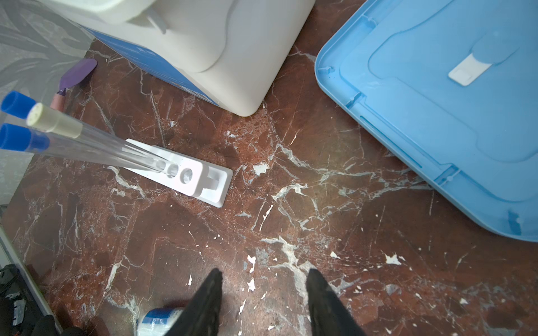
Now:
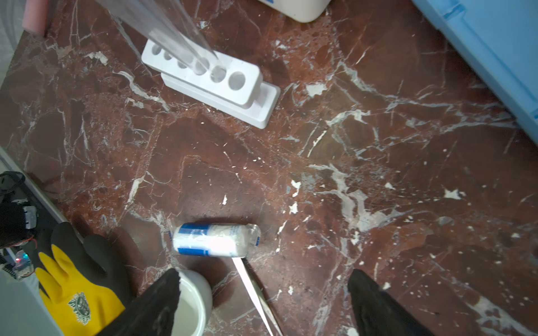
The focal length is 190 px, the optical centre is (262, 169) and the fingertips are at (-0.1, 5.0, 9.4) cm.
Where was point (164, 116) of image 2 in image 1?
[140, 202]
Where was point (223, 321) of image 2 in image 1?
out of view
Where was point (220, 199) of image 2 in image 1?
[186, 279]
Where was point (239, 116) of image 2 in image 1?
[199, 198]
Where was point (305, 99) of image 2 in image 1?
[253, 178]
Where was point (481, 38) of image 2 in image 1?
[381, 118]
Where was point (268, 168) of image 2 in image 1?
[226, 245]
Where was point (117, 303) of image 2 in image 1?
out of view
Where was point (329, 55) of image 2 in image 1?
[268, 139]
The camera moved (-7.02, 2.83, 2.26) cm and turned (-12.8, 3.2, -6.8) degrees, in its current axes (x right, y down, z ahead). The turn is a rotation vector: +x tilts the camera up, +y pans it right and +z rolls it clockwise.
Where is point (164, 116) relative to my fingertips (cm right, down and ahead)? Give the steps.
In image 1: (140, 202)
Lens distortion: small
Corrected for the turn = (140, 202) rotated by (12.8, -3.2, 6.8) degrees = (125, 144)
Parallax in x = 125 − 164 = -39 px
Pixels from centre = 125 − 262 = -137 px
Depth = (focal length × move right − pixels from centre × move ahead) ÷ parallax = (190 × (-7.02) − (-137) × 2.26) ÷ (-39) = (-1333.8 − (-309.62)) ÷ (-39) = -1024.18 ÷ (-39) = 26.3 cm
Right of the camera ≈ -13.6 cm
Down from the camera ≈ -6.8 cm
From the fingertips = (right, down, depth) − fingertips = (-13.6, -6.8, 26.3) − (-0.1, 5.0, 9.4) = (-13.5, -11.8, 16.9) cm
If I closed now, would that point be between the fingertips? no
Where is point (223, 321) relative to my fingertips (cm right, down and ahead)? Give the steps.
In image 1: out of view, so can't triangulate
Depth by eye ≈ 22.2 cm
Right of the camera ≈ -4.5 cm
Down from the camera ≈ 16.8 cm
From the fingertips = (right, down, depth) − fingertips = (-4.5, 16.8, 22.2) − (-0.1, 5.0, 9.4) = (-4.4, 11.8, 12.8) cm
If I closed now, would that point be between the fingertips? no
